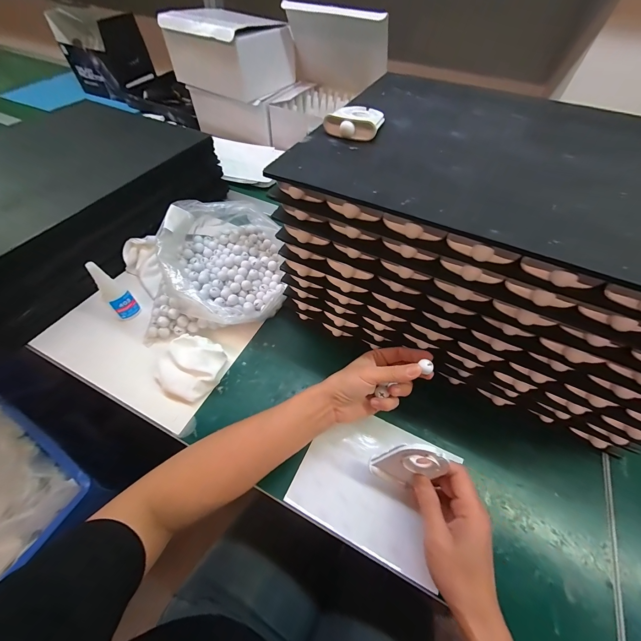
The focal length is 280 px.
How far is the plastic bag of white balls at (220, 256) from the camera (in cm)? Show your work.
Edge pixels: (158, 261), (281, 261)
Real size ≈ 20.1 cm
Apparent size = 281 - 158 = 123 px
Distance from the camera = focal length * real size / apparent size = 280 * 20.1 / 123 = 45.8 cm
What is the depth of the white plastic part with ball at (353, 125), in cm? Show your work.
Edge pixels: (325, 116), (380, 127)
Real size ≈ 6.3 cm
Apparent size = sqrt((380 - 325)^2 + (127 - 116)^2) = 56 px
Distance from the camera = focal length * real size / apparent size = 280 * 6.3 / 56 = 31.5 cm
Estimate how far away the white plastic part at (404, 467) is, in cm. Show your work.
Edge pixels: (369, 465), (450, 465)
Real size ≈ 8.5 cm
Apparent size = 450 - 369 = 81 px
Distance from the camera = focal length * real size / apparent size = 280 * 8.5 / 81 = 29.4 cm
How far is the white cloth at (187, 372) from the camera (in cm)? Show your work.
Edge pixels: (205, 337), (175, 397)
Real size ≈ 9.4 cm
Apparent size = sqrt((205 - 175)^2 + (397 - 337)^2) = 67 px
Distance from the camera = focal length * real size / apparent size = 280 * 9.4 / 67 = 39.3 cm
